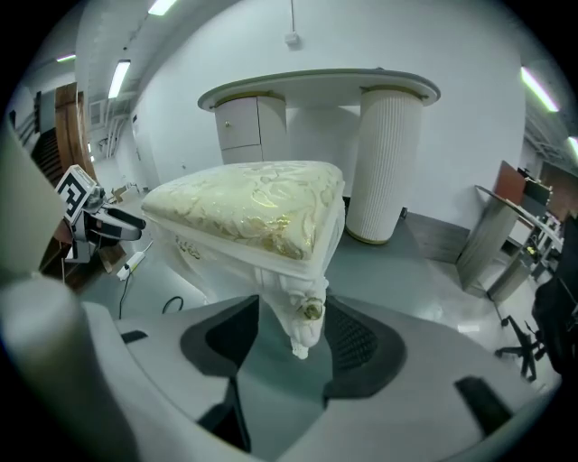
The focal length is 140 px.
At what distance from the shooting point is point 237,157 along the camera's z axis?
69.8cm

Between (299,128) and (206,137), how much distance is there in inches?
53.66

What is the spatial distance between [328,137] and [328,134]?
13mm

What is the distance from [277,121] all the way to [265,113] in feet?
0.231

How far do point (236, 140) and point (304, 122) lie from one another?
0.376 meters

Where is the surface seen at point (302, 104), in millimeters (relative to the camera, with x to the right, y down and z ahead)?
(53, -543, 462)

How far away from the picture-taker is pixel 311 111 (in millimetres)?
476

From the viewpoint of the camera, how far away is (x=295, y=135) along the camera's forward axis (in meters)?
0.578

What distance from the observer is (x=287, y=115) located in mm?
518

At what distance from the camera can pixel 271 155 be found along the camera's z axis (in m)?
0.678

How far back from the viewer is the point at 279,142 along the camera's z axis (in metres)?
0.622

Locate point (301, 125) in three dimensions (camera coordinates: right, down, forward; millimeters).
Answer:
(53, -479, 535)

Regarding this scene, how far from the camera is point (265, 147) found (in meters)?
0.657

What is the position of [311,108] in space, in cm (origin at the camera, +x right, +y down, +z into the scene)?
(9.2, -52.2, 46.7)

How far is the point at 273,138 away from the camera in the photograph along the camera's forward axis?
0.615 metres

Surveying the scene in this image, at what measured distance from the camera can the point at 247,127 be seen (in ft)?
1.927
